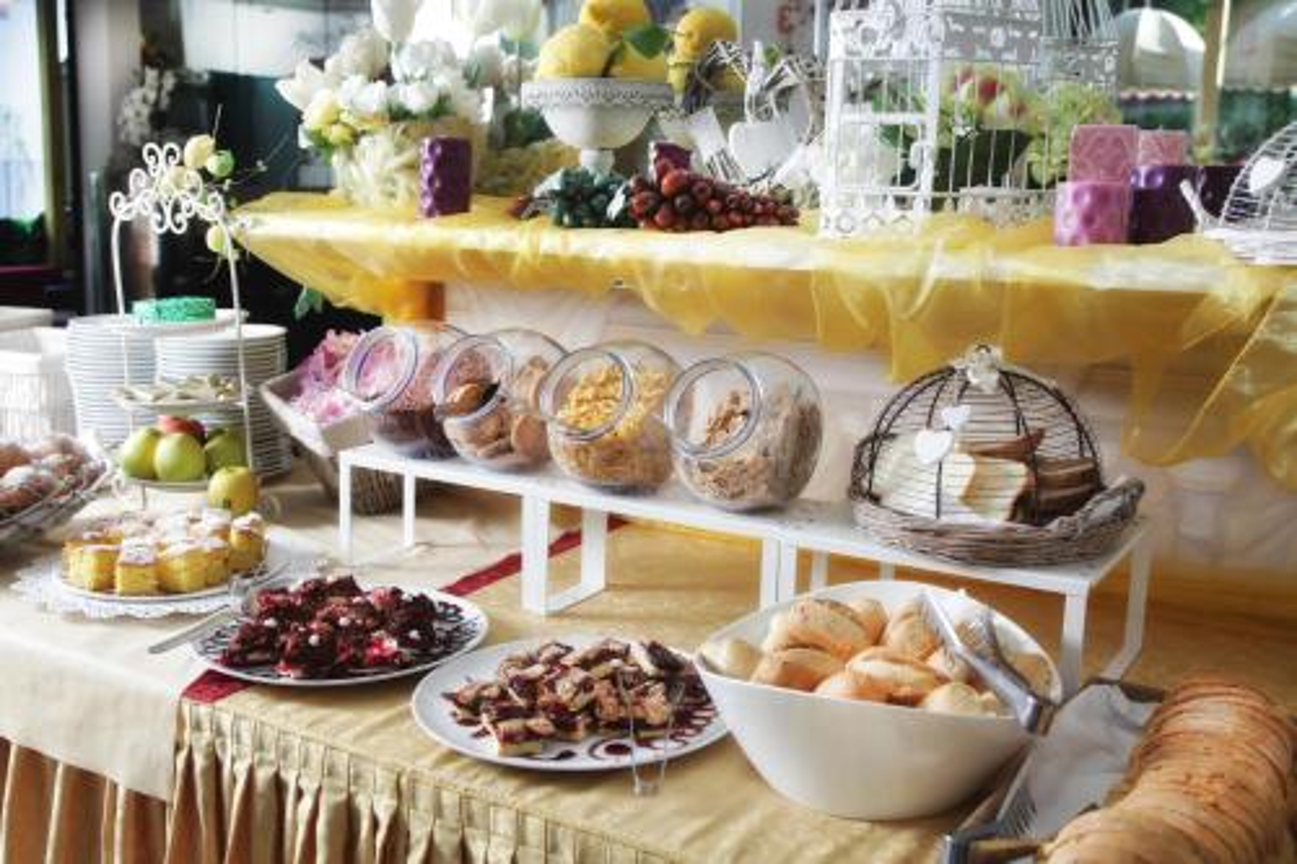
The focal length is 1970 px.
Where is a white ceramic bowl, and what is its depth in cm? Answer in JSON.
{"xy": [865, 732], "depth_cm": 177.4}
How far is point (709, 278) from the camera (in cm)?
234.6
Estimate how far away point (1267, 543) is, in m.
2.36
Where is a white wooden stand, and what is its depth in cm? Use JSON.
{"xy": [766, 530], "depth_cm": 218.1}
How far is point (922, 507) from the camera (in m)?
2.07
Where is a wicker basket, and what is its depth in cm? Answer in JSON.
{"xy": [989, 470], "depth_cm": 203.2}
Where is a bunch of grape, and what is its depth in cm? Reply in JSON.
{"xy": [704, 203], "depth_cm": 239.0}
